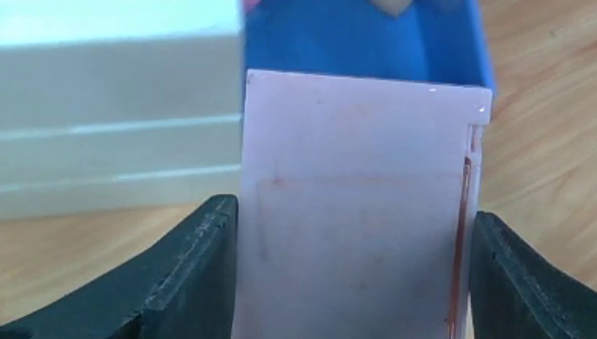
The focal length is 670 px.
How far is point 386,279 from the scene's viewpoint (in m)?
0.141

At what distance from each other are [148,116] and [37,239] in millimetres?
190

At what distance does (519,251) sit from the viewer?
11.1cm

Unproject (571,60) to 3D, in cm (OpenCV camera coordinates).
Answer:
(20.2, -8.0, 47.0)

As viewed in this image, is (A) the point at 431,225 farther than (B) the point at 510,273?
Yes

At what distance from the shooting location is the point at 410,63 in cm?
36.7

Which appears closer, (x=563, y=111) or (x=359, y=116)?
(x=359, y=116)

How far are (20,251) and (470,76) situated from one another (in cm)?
28.1

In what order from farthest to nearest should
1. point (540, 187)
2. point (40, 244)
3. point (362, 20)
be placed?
1. point (540, 187)
2. point (40, 244)
3. point (362, 20)

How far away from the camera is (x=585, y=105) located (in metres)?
0.462

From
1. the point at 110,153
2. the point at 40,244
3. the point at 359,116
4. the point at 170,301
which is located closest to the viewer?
the point at 170,301

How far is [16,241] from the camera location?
412 mm

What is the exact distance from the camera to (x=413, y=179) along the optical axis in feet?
0.452

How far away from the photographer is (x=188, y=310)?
0.098 metres

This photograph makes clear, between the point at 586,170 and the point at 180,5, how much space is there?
350 mm

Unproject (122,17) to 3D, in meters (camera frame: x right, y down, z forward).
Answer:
(-0.050, -0.044, 0.194)

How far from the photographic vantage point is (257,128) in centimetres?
13.9

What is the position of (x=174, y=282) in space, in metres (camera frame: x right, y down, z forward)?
(-0.017, 0.016, 0.098)

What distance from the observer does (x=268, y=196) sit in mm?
140

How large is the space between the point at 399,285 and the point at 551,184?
0.341 metres

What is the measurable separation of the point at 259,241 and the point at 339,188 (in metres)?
0.020

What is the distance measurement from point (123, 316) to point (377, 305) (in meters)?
0.071

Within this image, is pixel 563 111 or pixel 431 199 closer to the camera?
pixel 431 199
